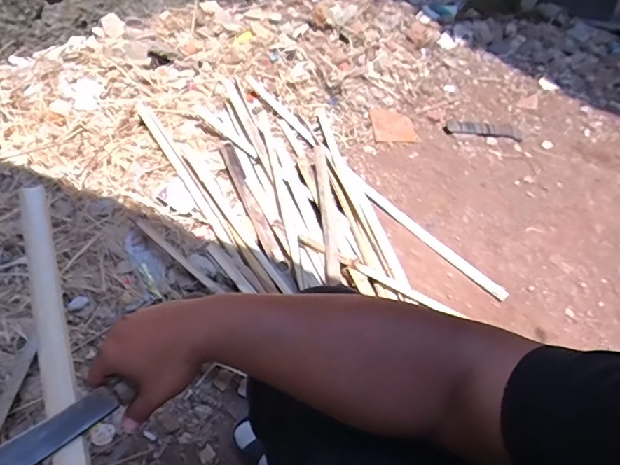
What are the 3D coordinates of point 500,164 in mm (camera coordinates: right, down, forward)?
(550, -197, 1318)

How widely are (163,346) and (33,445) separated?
0.443 feet

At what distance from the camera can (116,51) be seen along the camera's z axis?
1.396 m

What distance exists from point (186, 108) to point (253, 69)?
0.297 meters

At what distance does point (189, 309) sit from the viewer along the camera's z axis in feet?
1.281

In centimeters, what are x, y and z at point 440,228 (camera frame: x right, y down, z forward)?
(32.0, -0.9, 112.3)

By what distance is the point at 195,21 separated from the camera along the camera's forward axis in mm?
1628

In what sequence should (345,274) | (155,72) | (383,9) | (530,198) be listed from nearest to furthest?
(345,274) < (530,198) < (155,72) < (383,9)

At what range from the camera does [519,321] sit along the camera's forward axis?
0.976 m

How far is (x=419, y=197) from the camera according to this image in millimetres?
1198

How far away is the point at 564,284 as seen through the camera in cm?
103.8

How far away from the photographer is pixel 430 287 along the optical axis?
1.015 m

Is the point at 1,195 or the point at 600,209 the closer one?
the point at 1,195

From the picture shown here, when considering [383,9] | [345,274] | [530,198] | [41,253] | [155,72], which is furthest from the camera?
[383,9]

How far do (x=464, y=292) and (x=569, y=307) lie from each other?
231 mm

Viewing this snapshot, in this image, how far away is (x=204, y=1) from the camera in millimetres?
1712

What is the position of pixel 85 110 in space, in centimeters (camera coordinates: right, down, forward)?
(-61.4, -33.2, 124.6)

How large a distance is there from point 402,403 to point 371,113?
3.917 ft

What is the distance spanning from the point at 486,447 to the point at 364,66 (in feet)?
4.742

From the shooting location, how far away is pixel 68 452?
1.244ft

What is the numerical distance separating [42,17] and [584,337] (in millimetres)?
1710

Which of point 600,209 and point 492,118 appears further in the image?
point 492,118

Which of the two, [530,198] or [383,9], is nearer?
[530,198]
